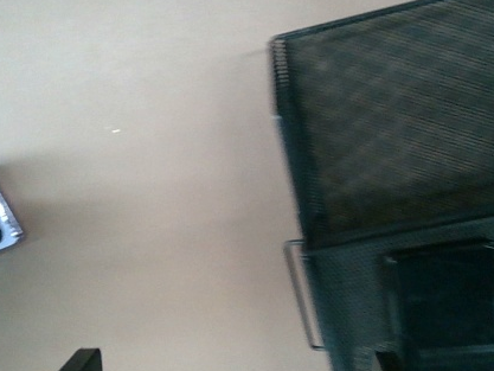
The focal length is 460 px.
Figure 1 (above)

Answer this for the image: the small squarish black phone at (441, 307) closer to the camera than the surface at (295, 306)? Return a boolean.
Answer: True
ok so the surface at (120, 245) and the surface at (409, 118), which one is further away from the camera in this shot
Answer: The surface at (120, 245).
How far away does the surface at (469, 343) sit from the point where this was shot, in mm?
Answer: 307 mm.
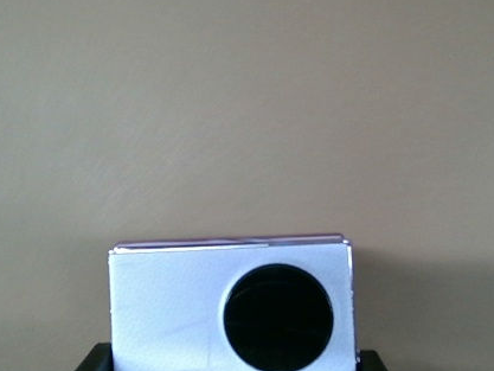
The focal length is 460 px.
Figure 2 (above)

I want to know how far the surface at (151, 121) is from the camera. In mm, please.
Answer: 203 mm.
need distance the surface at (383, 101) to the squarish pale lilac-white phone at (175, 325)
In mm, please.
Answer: 127 mm.
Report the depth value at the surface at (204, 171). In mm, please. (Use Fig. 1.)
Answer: 450 mm.
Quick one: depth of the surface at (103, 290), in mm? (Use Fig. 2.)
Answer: 199 mm.
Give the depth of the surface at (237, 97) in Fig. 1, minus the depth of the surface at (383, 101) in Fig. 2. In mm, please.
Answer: 229 mm.
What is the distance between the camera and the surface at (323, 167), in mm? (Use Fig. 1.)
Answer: 428 mm.
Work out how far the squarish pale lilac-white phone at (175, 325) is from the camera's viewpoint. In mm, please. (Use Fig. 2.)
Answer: 133 mm.
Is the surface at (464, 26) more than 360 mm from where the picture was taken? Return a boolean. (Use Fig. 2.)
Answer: False
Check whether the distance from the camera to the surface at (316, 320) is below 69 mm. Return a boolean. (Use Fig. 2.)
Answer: False
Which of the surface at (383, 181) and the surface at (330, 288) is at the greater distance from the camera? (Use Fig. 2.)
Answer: The surface at (383, 181).
